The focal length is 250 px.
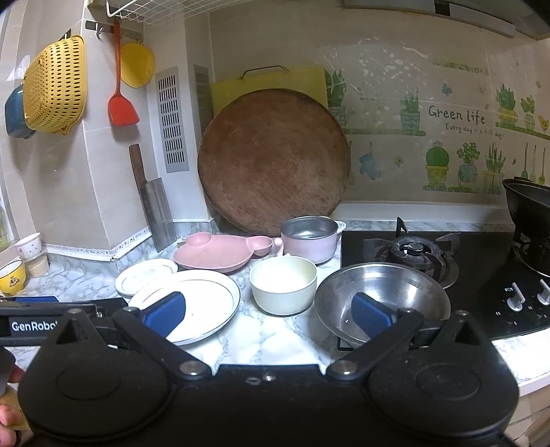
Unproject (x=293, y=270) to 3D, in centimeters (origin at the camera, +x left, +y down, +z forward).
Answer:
(-4.5, 6.8, 47.5)

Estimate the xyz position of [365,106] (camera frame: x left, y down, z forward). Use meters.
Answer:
(-0.273, -0.362, 0.627)

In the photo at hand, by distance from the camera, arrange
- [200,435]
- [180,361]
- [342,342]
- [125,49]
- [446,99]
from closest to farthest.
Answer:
[200,435]
[180,361]
[342,342]
[125,49]
[446,99]

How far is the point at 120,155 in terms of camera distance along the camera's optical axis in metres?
0.555

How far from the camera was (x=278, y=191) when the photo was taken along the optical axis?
2.129 feet

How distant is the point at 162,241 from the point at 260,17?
0.753 m

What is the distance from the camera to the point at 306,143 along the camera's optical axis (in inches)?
23.01

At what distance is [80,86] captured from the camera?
36.3cm

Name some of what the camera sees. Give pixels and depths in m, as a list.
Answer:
- stove [481,275]: 0.397 m

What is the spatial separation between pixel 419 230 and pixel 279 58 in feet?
2.091

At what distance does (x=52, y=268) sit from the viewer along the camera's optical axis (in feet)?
2.094

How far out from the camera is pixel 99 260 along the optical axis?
1.799 ft

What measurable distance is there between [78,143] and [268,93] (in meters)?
0.466

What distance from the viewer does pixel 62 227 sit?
1.907 feet

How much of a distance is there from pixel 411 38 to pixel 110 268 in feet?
3.442

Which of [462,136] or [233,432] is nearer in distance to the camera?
[233,432]

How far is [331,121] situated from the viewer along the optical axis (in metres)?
0.550

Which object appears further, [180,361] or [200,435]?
[180,361]
